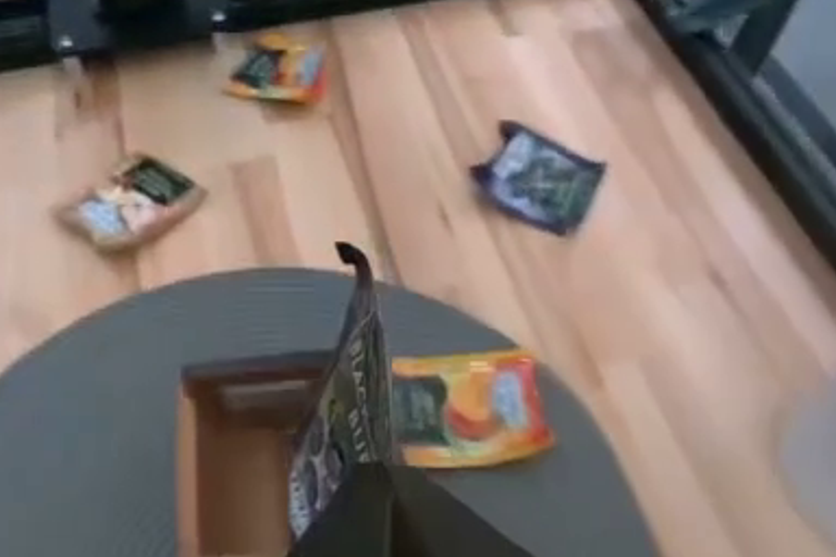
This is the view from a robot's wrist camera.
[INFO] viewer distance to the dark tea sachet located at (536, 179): 43 cm.
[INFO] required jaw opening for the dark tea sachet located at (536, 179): 7 cm.
